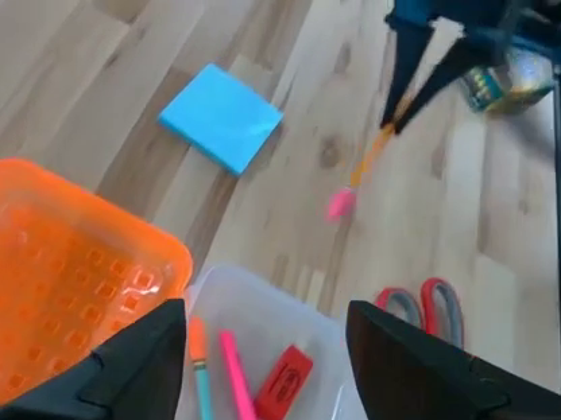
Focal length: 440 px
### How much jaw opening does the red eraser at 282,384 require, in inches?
Somewhere near 0.9 inches.

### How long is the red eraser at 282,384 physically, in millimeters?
Somewhere around 50 millimeters.

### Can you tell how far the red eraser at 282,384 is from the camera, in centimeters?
Looks like 27.9 centimeters.

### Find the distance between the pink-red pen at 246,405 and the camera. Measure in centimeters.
I'd say 26.8 centimeters.

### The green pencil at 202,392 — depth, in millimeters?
Roughly 267 millimeters from the viewpoint.

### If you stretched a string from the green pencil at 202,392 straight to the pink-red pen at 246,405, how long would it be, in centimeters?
Looks like 2.8 centimeters.

